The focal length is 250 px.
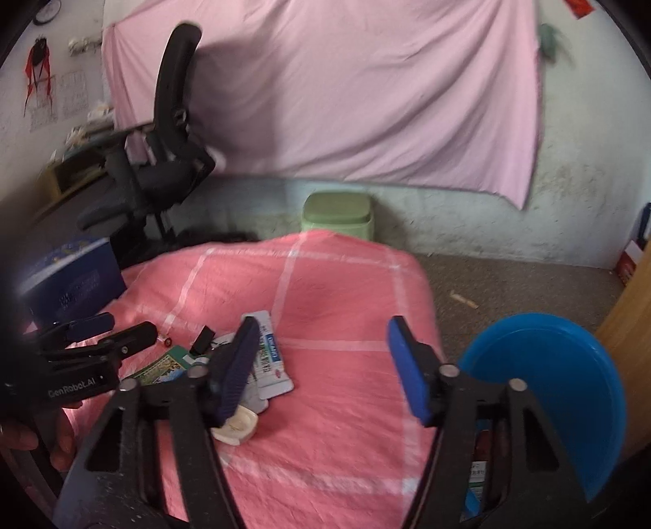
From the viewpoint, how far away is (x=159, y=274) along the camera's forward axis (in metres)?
0.249

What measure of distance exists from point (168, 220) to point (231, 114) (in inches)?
19.17

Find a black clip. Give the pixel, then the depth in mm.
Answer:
(202,339), 178 mm

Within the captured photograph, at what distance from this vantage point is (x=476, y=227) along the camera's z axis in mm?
936

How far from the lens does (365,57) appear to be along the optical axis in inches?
24.38

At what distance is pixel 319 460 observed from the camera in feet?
0.332

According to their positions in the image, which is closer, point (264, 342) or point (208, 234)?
point (264, 342)

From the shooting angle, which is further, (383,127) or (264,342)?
(383,127)

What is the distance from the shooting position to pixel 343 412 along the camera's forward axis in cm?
12.6

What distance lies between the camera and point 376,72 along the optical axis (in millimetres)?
641

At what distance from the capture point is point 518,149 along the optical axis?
63.9 cm

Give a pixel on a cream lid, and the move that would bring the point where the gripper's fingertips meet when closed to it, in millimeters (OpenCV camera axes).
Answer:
(238,427), offset (-47, 57, -19)

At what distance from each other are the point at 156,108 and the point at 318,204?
61.4cm

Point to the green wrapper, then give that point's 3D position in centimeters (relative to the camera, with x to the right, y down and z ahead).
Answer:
[163,366], at (-12.2, 8.3, 15.3)

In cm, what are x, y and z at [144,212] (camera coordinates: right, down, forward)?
(-48.9, -13.1, 55.7)

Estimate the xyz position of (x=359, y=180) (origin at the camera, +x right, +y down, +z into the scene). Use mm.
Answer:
(145, -298, 909)

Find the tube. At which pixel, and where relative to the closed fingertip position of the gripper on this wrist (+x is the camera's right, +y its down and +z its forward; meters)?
(271, 358), offset (-0.036, 0.032, 0.032)

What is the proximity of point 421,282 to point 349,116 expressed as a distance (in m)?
0.723

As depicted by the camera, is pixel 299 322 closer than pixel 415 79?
Yes

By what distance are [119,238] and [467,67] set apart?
1894 millimetres

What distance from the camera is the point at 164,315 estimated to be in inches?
7.94

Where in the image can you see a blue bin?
[570, 386]
